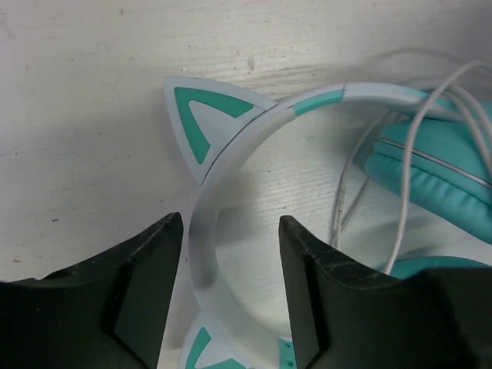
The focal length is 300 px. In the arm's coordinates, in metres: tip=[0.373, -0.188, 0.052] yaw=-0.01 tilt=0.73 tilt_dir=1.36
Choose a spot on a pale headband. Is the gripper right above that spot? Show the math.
Pale headband: at (201, 254)
Going straight down, the gripper lands at: (222, 206)
Error right in the picture ≈ -0.014 m
Error up in the picture ≈ -0.025 m
Picture right, in the arm's axes = (cos(yaw), sin(yaw)) = (cos(-0.01), sin(-0.01)) = (1.000, -0.010)
Picture up, in the arm's axes = (-sin(yaw), cos(yaw)) = (0.010, 1.000)
Move = error right * picture right + error up * picture up = -0.014 * (1.000, -0.010) + (-0.025) * (0.010, 1.000) = (-0.014, -0.025) m
New position = tip + move = (0.373, -0.188) + (-0.014, -0.025) = (0.359, -0.213) m
Distance to move = sqrt((-0.014)^2 + (-0.025)^2) = 0.029 m
Lined up (within 0.02 m)? 0.029 >= 0.02, so no
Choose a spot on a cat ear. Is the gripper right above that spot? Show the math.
Cat ear: at (201, 117)
Going straight down, the gripper lands at: (222, 206)
Error right in the picture ≈ -0.013 m
Error up in the picture ≈ 0.051 m
Picture right, in the arm's axes = (cos(yaw), sin(yaw)) = (cos(-0.01), sin(-0.01)) = (1.000, -0.010)
Picture up, in the arm's axes = (-sin(yaw), cos(yaw)) = (0.010, 1.000)
Move = error right * picture right + error up * picture up = -0.013 * (1.000, -0.010) + 0.051 * (0.010, 1.000) = (-0.012, 0.051) m
New position = tip + move = (0.373, -0.188) + (-0.012, 0.051) = (0.361, -0.137) m
Distance to move = sqrt((-0.012)^2 + 0.051^2) = 0.052 m
Lined up (within 0.02 m)? 0.052 >= 0.02, so no
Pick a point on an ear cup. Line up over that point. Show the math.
Ear cup: at (438, 173)
Going straight down, the gripper lands at: (222, 206)
Error right in the picture ≈ 0.097 m
Error up in the picture ≈ 0.025 m
Picture right, in the arm's axes = (cos(yaw), sin(yaw)) = (cos(-0.01), sin(-0.01)) = (1.000, -0.010)
Picture up, in the arm's axes = (-sin(yaw), cos(yaw)) = (0.010, 1.000)
Move = error right * picture right + error up * picture up = 0.097 * (1.000, -0.010) + 0.025 * (0.010, 1.000) = (0.097, 0.024) m
New position = tip + move = (0.373, -0.188) + (0.097, 0.024) = (0.470, -0.164) m
Distance to move = sqrt(0.097^2 + 0.024^2) = 0.100 m
Lined up to begin with (within 0.02 m)? 0.100 >= 0.02, so no
